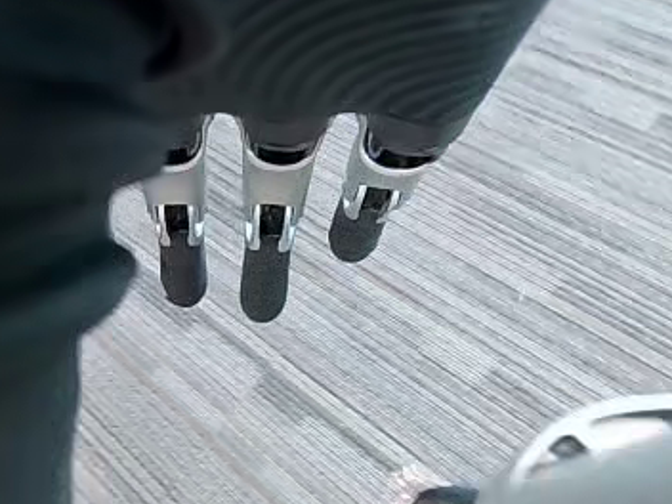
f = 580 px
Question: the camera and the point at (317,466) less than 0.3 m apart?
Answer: no

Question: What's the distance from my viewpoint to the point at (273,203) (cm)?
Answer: It's about 15.0 cm away.

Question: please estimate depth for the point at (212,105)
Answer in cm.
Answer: It's 7.2 cm away.

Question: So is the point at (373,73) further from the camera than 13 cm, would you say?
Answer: no

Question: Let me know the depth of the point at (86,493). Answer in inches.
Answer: It's 20.9 in away.

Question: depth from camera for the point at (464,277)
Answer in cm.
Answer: About 56.6 cm from the camera.

